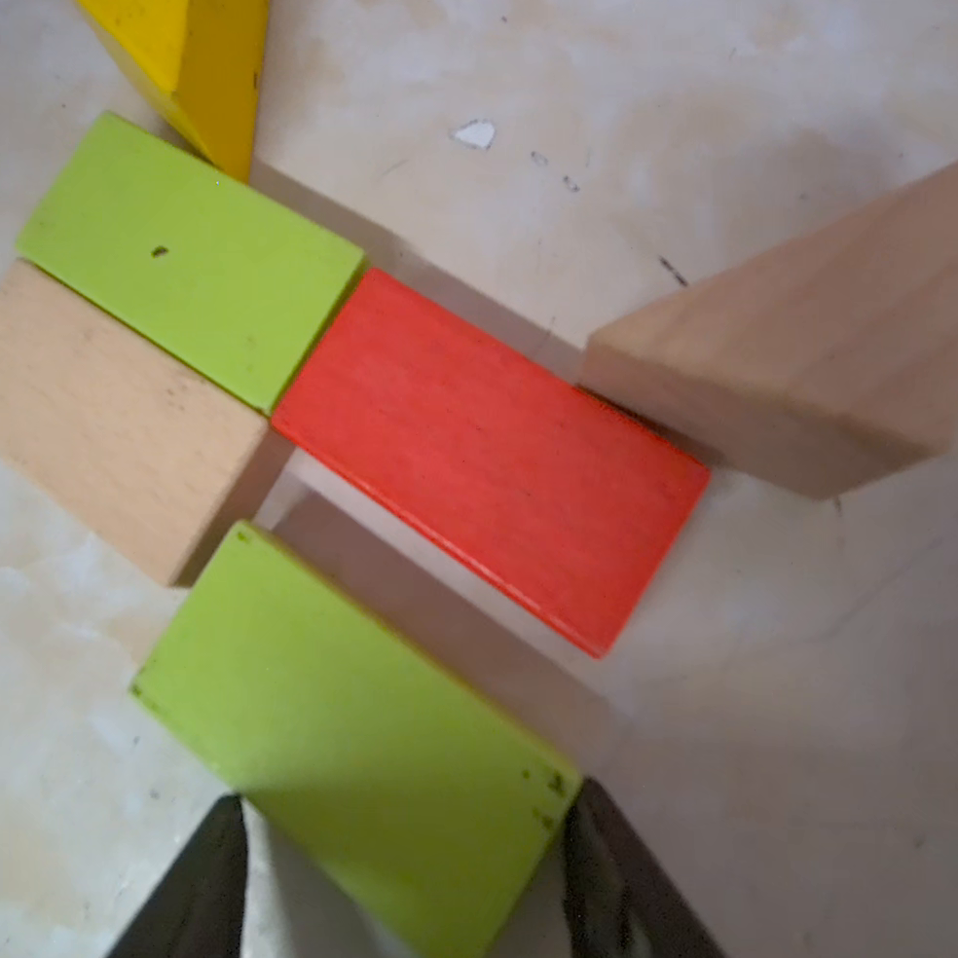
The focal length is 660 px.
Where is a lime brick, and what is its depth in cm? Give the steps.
Pixel: (418, 792)
Edge pixels: (174, 620), (526, 883)
Size in pixels = √((526 − 174)² + (883 − 620)²) = 439 px
Real size ≈ 6.0 cm
Distance = focal length × real size / size in pixels = 660 × 6.0 / 439 = 9.0 cm
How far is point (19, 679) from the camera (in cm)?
11.7
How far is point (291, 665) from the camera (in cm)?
9.5
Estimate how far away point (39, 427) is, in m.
0.11
